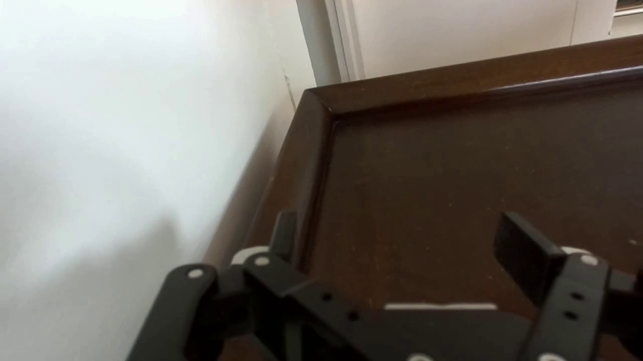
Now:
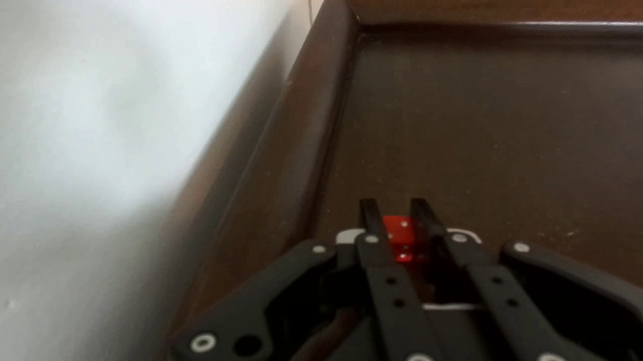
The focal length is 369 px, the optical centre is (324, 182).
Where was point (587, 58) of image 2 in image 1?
[525, 115]
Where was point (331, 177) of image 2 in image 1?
[314, 252]
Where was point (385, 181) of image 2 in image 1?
[357, 249]
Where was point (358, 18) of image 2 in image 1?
[330, 110]
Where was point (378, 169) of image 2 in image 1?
[352, 239]
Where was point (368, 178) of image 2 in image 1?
[344, 248]
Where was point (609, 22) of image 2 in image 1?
[539, 81]
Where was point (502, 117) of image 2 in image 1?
[454, 178]
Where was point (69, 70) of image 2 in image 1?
[101, 212]
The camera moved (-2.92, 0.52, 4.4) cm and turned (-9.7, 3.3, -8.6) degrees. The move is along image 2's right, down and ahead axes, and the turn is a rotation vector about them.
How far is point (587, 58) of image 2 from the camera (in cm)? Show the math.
In image 1: (525, 115)
Lens distortion: small
With the camera's turn undone = (525, 115) rotated by (9.7, -3.3, 8.6) degrees = (518, 81)
Parallax in x = 518 − 587 = -69 px
Pixels from centre = 518 − 324 = 194 px
Depth = (focal length × move right − pixels from centre × move ahead) ÷ parallax = (369 × (-2.92) − 194 × 4.4) ÷ (-69) = (-1077.48 − 853.6) ÷ (-69) = -1931.08 ÷ (-69) = 28.0 cm
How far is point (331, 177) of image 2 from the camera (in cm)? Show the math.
In image 1: (314, 252)
Lens distortion: small
With the camera's turn undone = (314, 252) rotated by (9.7, -3.3, 8.6) degrees = (287, 185)
Parallax in x = 287 − 331 = -44 px
Pixels from centre = 287 − 324 = -37 px
Depth = (focal length × move right − pixels from centre × move ahead) ÷ parallax = (369 × (-2.92) − (-37) × 4.4) ÷ (-44) = (-1077.48 − (-162.8)) ÷ (-44) = -914.68 ÷ (-44) = 20.8 cm
